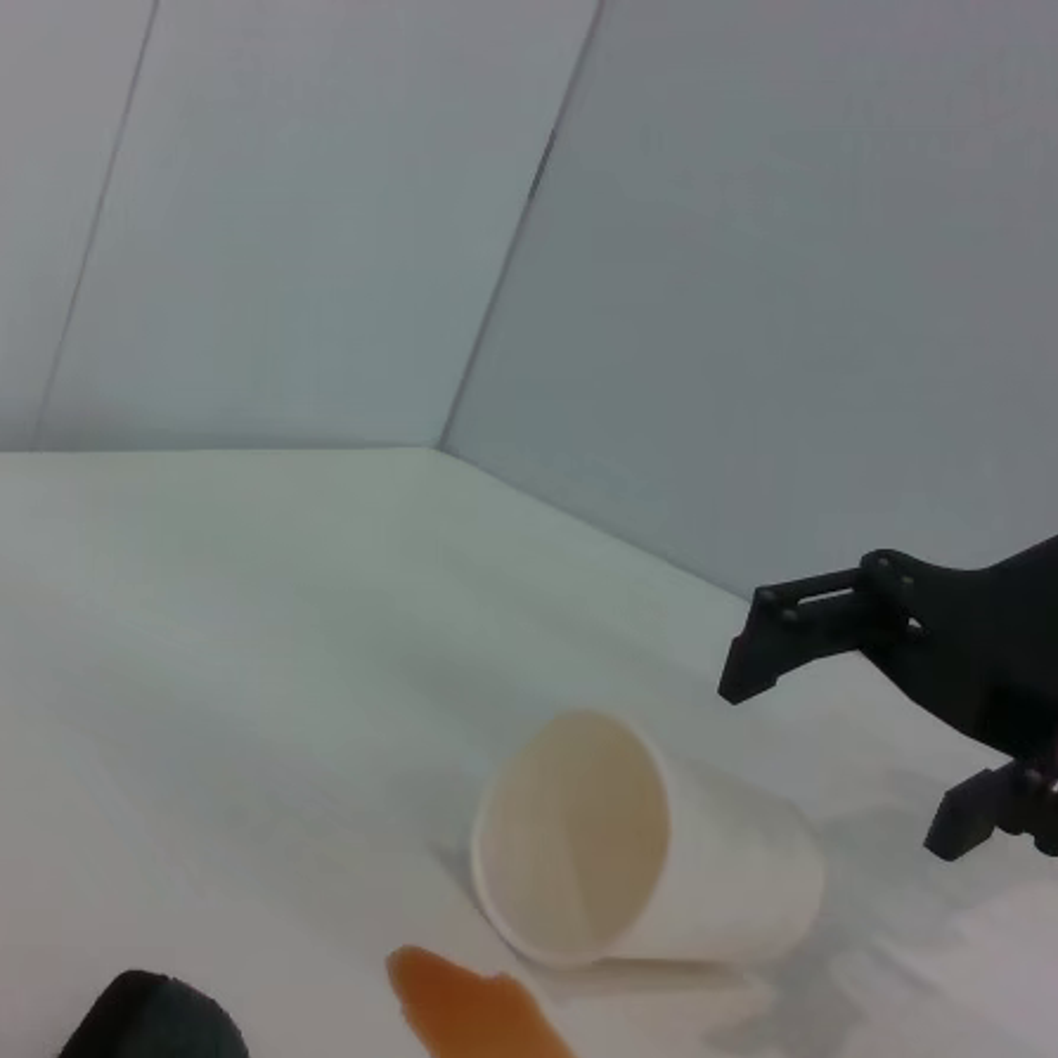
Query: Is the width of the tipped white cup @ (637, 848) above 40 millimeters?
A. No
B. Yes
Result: B
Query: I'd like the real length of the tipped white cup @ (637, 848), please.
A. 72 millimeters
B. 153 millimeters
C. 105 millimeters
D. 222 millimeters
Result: C
